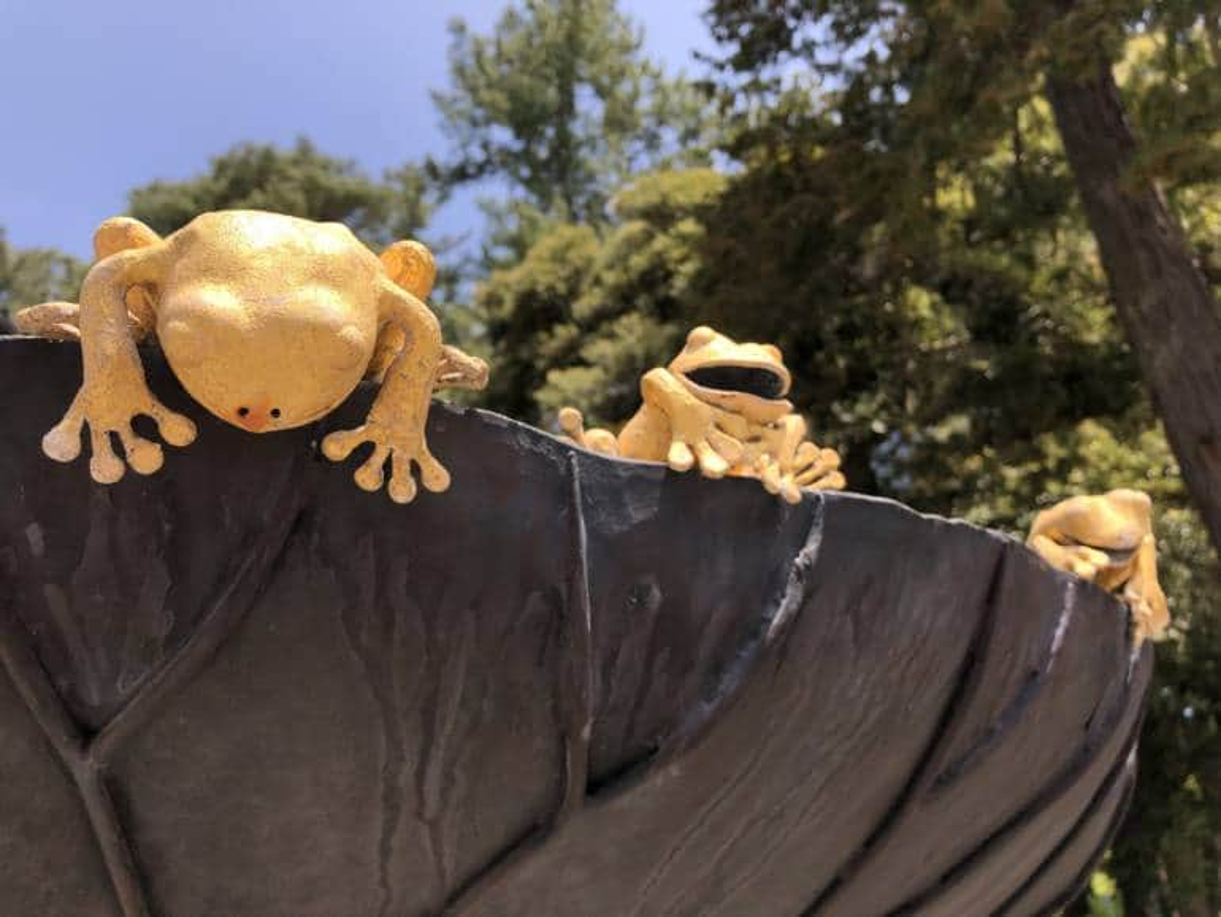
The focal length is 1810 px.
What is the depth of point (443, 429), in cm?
115.1
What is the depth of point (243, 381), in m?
1.051
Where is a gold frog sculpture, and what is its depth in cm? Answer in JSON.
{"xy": [257, 341], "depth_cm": 105.0}
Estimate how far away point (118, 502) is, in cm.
108.7
